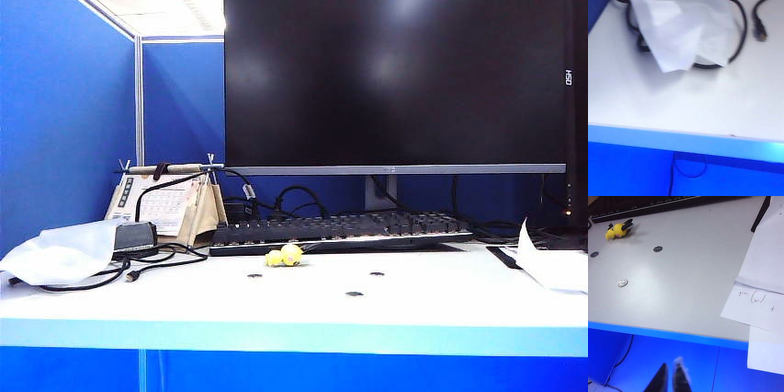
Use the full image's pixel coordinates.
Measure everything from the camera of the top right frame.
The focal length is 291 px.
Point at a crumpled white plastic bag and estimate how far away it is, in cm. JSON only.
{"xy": [678, 9], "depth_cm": 31.0}
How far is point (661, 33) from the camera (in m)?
0.256
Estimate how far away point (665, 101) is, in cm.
25.8
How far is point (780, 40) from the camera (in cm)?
30.5
